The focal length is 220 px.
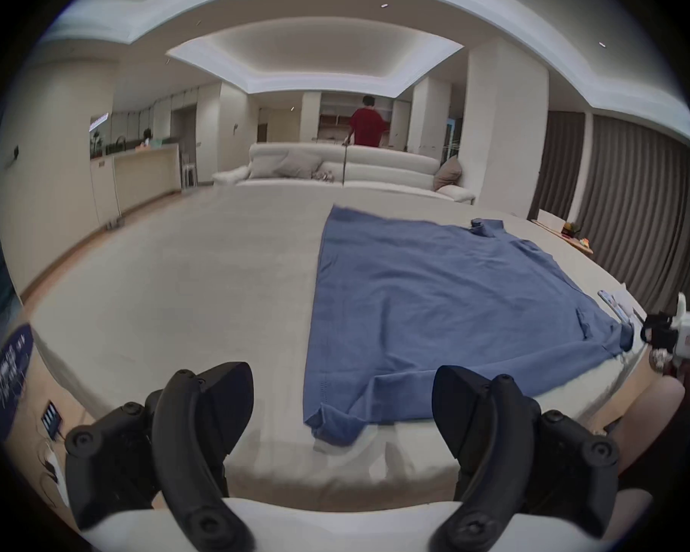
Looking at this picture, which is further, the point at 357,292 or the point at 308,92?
the point at 308,92

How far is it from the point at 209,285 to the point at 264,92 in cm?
630.2

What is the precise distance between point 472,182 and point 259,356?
241.0 centimetres

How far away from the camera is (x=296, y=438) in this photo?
129mm

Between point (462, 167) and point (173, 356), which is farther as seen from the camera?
point (462, 167)

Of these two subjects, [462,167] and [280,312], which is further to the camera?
[462,167]

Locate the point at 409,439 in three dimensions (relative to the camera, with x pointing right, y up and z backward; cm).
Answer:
(5.0, -12.8, -13.1)

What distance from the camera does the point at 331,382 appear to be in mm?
173

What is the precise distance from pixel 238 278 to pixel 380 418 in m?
0.25

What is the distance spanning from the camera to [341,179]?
2.25m

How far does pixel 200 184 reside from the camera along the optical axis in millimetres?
3794

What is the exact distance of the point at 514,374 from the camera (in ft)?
0.52

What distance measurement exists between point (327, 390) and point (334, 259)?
0.722 ft

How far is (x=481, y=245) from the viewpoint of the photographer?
48.7cm

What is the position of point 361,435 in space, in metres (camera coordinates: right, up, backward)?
(0.012, -0.122, -0.135)

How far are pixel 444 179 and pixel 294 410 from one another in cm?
258.9

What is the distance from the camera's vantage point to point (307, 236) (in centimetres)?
42.3

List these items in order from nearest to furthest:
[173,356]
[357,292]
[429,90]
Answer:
1. [173,356]
2. [357,292]
3. [429,90]

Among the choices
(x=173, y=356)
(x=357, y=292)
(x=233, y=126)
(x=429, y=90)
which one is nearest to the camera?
(x=173, y=356)

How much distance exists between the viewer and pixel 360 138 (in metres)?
2.86

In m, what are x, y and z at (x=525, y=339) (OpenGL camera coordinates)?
(0.244, -0.087, -0.215)

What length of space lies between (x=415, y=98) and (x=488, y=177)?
287.8 cm

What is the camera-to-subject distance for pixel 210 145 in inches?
132.41
